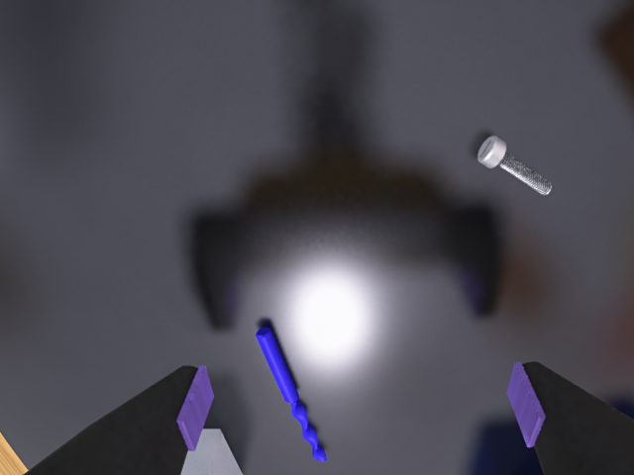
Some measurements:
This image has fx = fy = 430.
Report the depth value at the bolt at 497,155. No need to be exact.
9 cm from the camera.
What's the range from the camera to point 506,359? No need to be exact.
Depth: 13 cm.
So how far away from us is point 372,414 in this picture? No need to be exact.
Its depth is about 14 cm.
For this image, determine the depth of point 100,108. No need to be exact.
10 cm, roughly.
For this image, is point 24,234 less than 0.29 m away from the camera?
Yep.
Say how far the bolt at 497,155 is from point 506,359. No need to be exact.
About 7 cm, straight-line.
